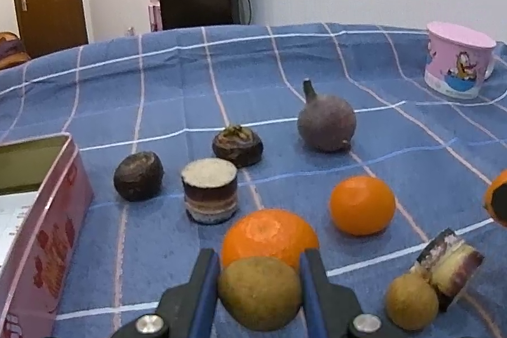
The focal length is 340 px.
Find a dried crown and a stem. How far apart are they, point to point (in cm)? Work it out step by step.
Dried crown: pixel (238, 144), depth ≈ 25.7 cm
Stem: pixel (309, 92), depth ≈ 26.8 cm
Gap across the image ≈ 7.1 cm
Depth gap = 26.8 - 25.7 = 1.1 cm
Straight-line distance = sqrt(gap across the image^2 + depth gap^2) = sqrt(7.1^2 + 1.1^2) = 7.2 cm
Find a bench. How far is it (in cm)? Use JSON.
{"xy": [380, 81], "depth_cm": 42.6}
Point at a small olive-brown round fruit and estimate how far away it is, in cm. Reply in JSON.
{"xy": [260, 294], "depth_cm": 10.0}
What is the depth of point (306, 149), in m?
0.284
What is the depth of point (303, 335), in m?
0.142
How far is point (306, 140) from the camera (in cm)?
27.3
